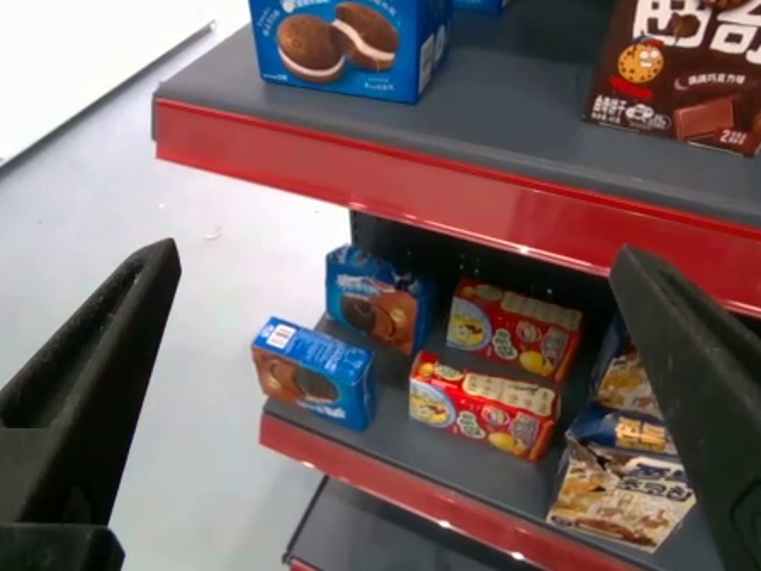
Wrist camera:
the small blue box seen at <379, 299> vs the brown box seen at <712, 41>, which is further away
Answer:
The small blue box
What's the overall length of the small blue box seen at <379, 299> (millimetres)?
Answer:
141 millimetres
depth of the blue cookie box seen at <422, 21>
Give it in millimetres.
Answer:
307 millimetres
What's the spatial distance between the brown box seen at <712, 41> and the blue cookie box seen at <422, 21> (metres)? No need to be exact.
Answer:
0.14 metres
